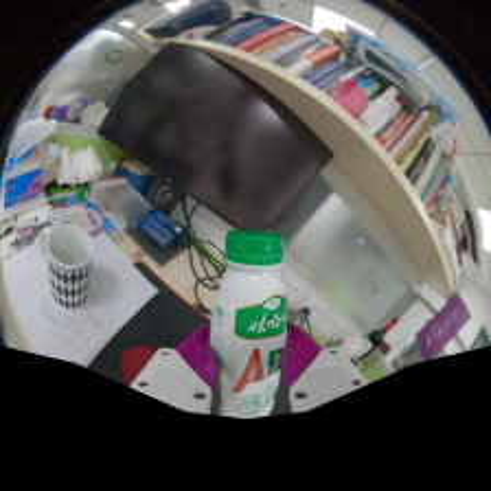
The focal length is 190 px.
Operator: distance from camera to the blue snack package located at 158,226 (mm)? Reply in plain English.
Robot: 463 mm, roughly.
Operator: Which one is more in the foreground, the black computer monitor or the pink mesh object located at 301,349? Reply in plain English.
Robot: The pink mesh object is closer.
